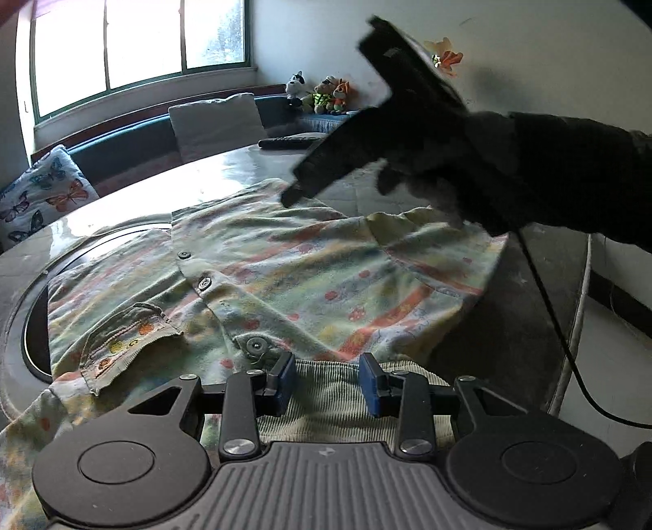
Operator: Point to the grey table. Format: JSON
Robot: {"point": [228, 171]}
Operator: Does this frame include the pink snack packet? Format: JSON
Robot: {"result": false}
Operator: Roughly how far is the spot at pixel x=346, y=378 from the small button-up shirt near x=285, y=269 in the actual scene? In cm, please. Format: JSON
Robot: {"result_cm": 11.5}
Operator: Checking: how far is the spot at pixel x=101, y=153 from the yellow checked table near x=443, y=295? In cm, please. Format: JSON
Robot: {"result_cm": null}
